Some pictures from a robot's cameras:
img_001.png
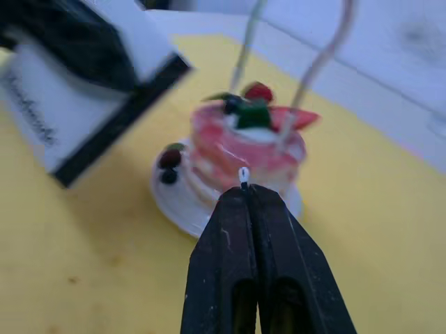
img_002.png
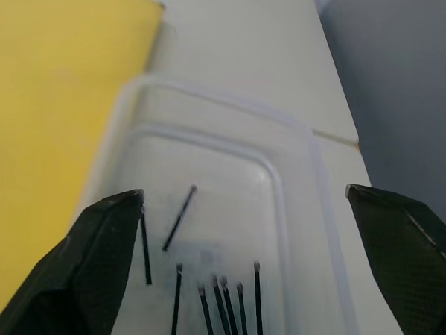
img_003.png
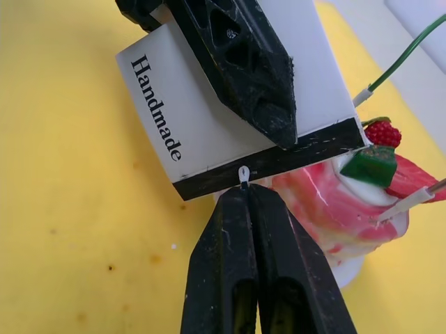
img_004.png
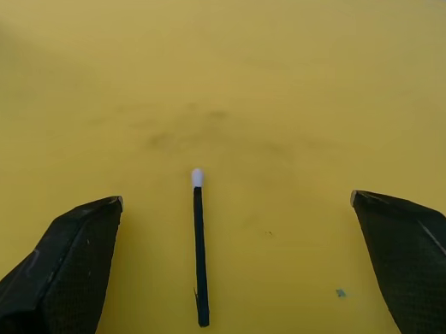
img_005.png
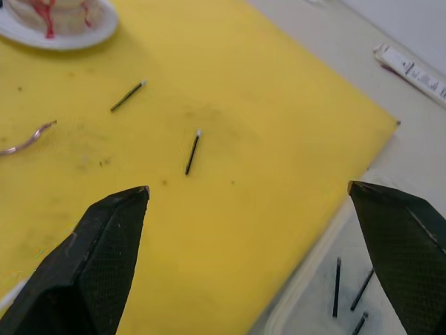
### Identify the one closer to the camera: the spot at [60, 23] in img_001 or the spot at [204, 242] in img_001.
the spot at [204, 242] in img_001

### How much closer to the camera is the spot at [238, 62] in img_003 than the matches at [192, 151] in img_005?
153 mm

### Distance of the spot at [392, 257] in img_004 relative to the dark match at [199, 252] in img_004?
52 mm

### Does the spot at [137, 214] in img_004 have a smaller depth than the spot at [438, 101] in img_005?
yes

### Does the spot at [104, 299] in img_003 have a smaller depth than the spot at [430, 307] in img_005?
no

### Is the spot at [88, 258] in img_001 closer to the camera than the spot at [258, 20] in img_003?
no

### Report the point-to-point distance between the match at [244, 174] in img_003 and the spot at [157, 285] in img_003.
79 mm

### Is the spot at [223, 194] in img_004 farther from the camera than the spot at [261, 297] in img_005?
no

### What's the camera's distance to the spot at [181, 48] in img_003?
110 mm

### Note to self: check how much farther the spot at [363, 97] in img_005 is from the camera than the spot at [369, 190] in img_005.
290 mm

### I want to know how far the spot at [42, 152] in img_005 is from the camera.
213 mm

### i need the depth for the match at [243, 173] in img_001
108 mm

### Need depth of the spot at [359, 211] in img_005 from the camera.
99 mm

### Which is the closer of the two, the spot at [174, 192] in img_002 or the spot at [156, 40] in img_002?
the spot at [174, 192] in img_002

